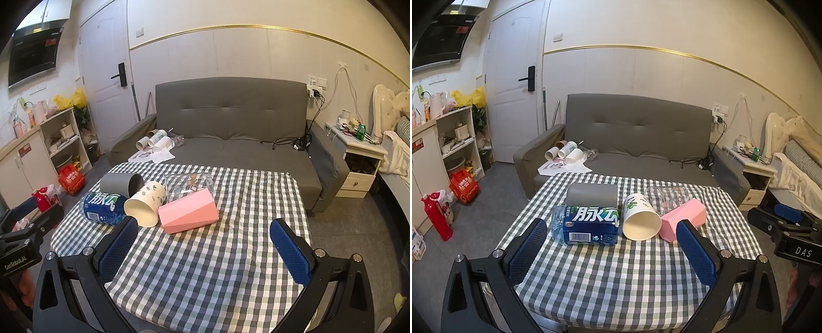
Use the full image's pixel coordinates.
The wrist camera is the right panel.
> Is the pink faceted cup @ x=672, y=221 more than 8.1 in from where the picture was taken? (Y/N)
Y
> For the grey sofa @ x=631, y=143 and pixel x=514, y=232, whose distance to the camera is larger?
The grey sofa @ x=631, y=143
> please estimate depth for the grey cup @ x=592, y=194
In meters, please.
0.303 m
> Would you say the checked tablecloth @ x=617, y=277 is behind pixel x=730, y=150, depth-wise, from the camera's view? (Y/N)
N
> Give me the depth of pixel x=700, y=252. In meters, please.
0.070 m
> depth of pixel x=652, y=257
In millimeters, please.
251 mm
